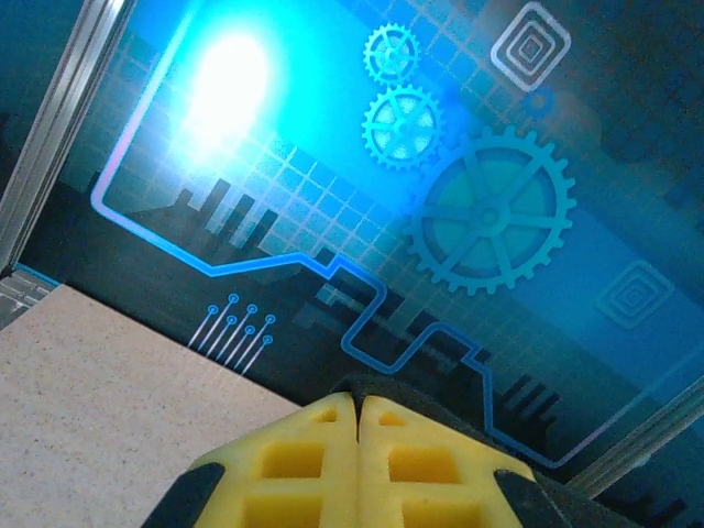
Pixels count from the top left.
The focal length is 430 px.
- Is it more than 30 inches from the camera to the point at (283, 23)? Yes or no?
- No
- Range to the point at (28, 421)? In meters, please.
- Approximately 0.493 meters.
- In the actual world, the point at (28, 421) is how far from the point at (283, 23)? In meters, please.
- About 0.586 meters.
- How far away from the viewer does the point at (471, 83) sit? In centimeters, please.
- Approximately 61.6 centimeters.
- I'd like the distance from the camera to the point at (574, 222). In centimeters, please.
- About 71.3 centimeters from the camera.
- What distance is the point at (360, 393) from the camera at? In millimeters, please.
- Somewhere near 90 millimeters.
